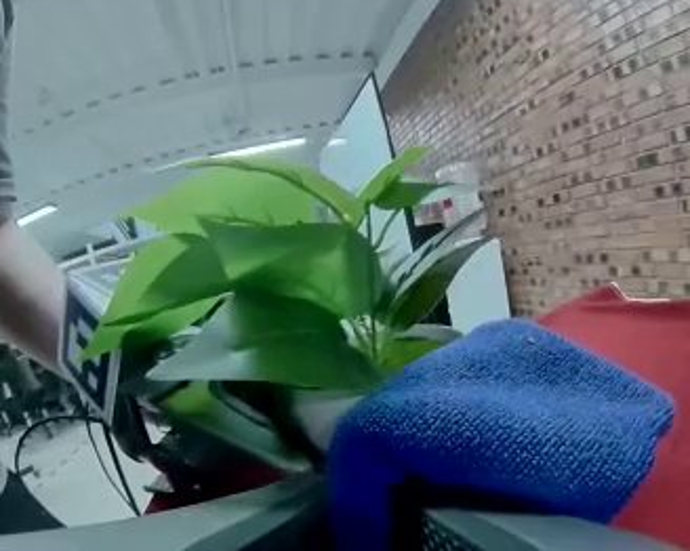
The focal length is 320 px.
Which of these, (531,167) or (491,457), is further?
(531,167)

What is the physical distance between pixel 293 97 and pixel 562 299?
3958 millimetres

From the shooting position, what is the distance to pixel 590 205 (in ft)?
4.24

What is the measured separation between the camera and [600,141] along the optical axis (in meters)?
1.16

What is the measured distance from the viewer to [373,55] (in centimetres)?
338.9

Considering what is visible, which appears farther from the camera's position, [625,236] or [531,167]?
[531,167]

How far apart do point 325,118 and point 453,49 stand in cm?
314.1

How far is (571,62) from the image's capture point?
1.18 metres

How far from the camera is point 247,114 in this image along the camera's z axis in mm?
4128

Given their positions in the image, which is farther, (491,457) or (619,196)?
(619,196)

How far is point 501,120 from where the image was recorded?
175.8 centimetres

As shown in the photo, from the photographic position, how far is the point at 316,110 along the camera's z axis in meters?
4.51

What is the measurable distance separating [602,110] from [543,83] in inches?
15.56

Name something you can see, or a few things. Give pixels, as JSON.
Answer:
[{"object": "blue cloth", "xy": [508, 421]}]

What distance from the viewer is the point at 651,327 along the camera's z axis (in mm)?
263

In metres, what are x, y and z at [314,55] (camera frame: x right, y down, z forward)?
(-0.353, -2.436, 3.223)

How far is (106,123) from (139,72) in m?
0.95

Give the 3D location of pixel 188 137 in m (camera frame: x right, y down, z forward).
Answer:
(-2.244, -2.010, 4.254)
